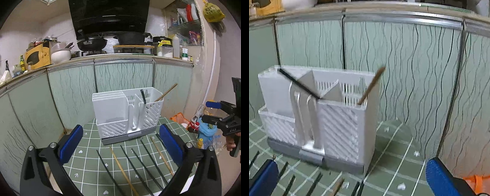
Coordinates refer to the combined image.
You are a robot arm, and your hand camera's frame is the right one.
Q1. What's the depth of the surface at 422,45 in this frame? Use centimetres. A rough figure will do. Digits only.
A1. 59

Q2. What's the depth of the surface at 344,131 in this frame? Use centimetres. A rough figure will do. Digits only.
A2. 30

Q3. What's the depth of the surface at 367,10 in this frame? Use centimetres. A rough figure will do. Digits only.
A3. 63

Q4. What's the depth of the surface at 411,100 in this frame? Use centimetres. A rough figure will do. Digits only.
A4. 69

